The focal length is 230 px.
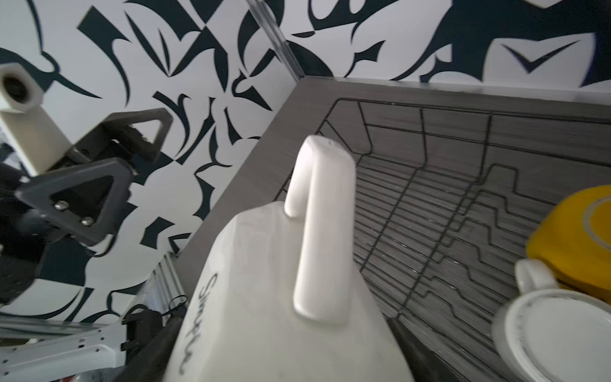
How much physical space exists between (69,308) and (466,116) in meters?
1.08

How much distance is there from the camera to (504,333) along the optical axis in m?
0.23

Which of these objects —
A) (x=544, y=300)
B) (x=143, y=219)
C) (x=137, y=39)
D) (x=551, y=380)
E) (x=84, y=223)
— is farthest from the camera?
(x=143, y=219)

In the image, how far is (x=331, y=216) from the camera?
0.07m

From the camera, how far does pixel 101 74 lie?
49.4 cm

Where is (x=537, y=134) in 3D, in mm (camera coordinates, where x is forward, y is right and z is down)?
(385, 344, -79)

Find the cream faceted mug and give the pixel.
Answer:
(272, 311)

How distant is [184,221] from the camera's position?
748mm

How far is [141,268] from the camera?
70.0 centimetres

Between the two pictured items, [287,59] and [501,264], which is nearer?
[501,264]

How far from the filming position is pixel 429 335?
85mm

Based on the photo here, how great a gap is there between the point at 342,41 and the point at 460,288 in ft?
1.86

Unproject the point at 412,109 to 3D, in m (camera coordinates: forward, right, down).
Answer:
(0.514, 0.221, -0.160)

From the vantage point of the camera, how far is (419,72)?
1.801ft

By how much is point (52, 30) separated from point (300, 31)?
0.56 metres

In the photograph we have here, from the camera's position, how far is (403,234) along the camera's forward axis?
0.41 metres

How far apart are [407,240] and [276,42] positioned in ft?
2.19

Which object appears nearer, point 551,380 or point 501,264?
point 551,380
